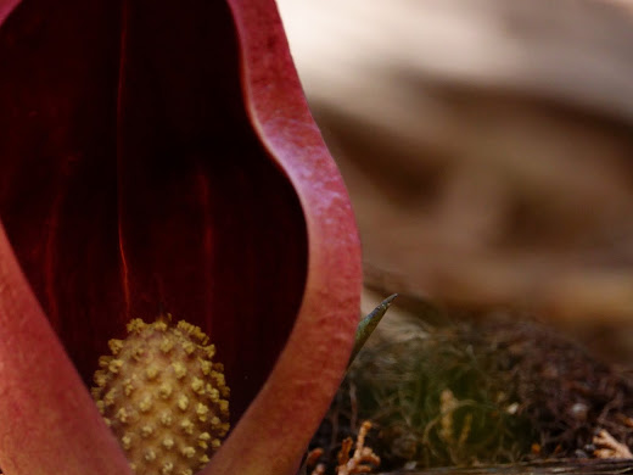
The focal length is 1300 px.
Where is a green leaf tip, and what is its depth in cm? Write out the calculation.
Location: (369, 327)
Opposite edges: (346, 367), (395, 294)
Size in the image = sqrt((395 - 346)^2 + (367 - 294)^2) = 88 px
Real size: about 1.5 cm
Distance = focal length * real size / size in the image = 1300 * 1.5 / 88 = 22.2 cm
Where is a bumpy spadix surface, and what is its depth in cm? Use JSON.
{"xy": [164, 401], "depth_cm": 20.8}
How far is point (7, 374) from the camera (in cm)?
18.0
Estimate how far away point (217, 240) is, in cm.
22.7
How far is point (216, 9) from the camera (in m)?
0.205
